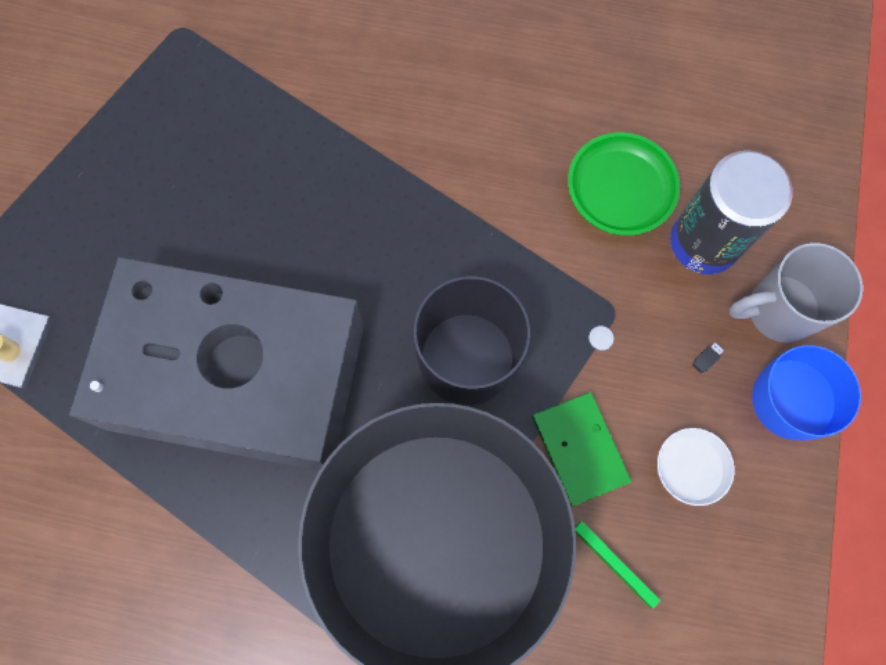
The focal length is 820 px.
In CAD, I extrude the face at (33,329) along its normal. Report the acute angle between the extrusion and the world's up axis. 1 degree
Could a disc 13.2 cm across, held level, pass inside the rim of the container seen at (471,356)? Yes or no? no
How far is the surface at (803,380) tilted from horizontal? 0 degrees
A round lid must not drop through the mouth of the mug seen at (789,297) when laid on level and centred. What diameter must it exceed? 6.6 cm
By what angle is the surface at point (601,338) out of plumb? 90 degrees
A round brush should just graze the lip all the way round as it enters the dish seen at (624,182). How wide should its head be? 9.7 cm
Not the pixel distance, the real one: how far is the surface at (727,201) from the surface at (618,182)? 15.0 cm
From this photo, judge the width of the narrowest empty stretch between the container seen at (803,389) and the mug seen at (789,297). 1.2 cm
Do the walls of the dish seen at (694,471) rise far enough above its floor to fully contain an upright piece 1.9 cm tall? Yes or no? no
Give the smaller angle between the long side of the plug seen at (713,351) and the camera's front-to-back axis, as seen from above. 43 degrees
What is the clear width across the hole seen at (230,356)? 5.3 cm
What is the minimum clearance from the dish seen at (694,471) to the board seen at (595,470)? 2.4 cm
